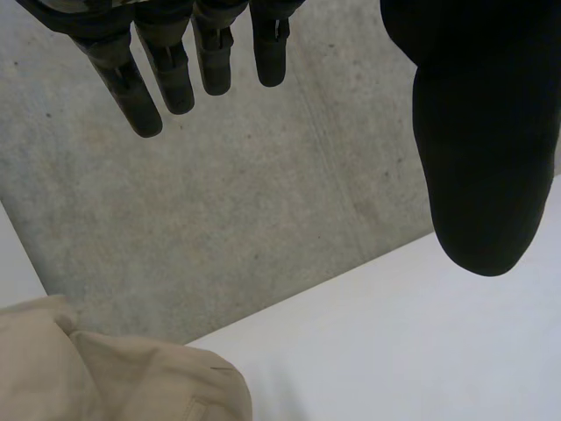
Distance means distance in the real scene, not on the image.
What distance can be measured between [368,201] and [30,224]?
0.620 m

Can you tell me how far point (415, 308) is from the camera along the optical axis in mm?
457

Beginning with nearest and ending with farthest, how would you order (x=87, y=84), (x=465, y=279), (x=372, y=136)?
(x=465, y=279)
(x=87, y=84)
(x=372, y=136)

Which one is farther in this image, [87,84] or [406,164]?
[406,164]

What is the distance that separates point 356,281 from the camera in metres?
0.630

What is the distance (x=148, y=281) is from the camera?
0.629 meters

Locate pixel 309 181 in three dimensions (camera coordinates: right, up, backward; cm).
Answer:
(5.5, 6.3, -67.3)

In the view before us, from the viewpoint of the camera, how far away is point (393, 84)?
2.262ft

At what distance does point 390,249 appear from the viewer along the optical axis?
0.714 metres

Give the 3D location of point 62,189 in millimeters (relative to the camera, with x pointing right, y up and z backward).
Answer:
(-379, 42, -591)

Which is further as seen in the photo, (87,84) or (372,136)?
(372,136)

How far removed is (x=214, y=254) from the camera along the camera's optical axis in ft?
2.125

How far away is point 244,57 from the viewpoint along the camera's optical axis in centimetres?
63.2

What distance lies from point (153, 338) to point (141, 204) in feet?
0.817

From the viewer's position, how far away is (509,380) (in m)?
0.293

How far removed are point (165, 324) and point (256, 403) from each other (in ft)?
1.023

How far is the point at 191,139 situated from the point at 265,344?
0.377 meters
